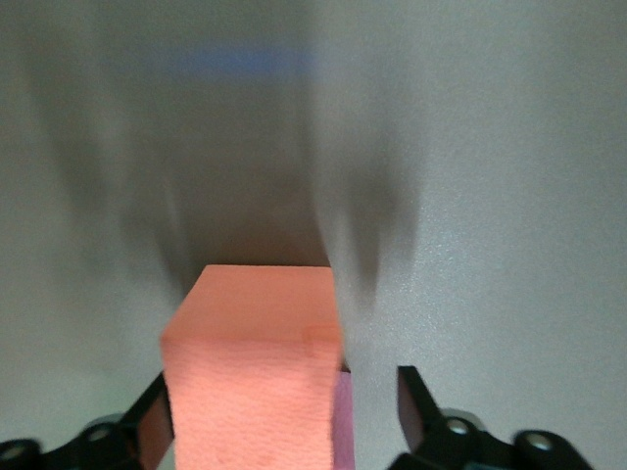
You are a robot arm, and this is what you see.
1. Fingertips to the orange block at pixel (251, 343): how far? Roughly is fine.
roughly 5 centimetres
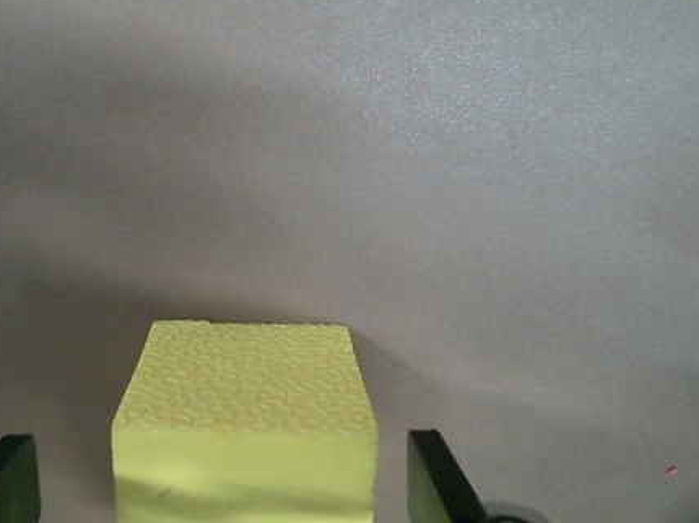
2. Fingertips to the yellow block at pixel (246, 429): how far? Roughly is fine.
roughly 3 centimetres
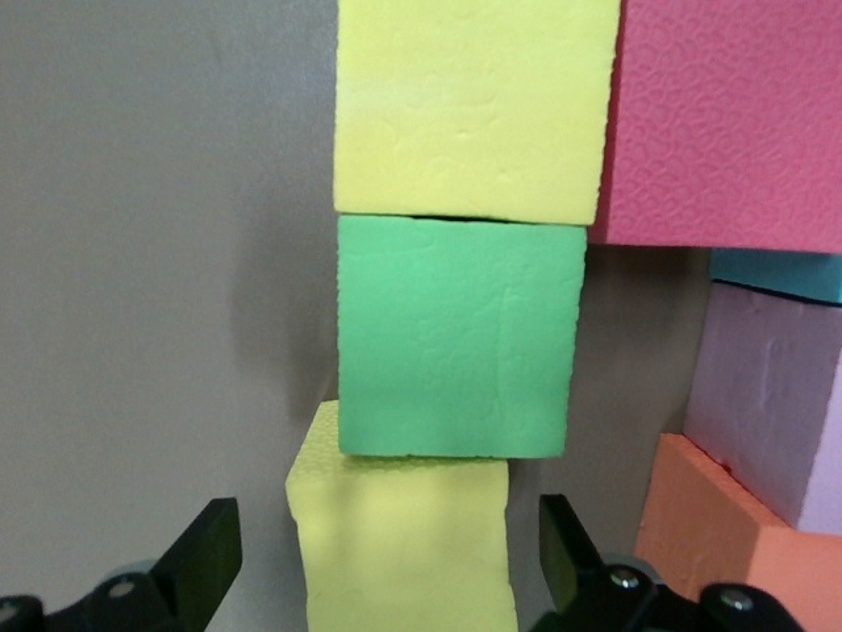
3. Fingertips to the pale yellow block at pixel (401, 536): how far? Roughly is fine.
roughly 3 centimetres
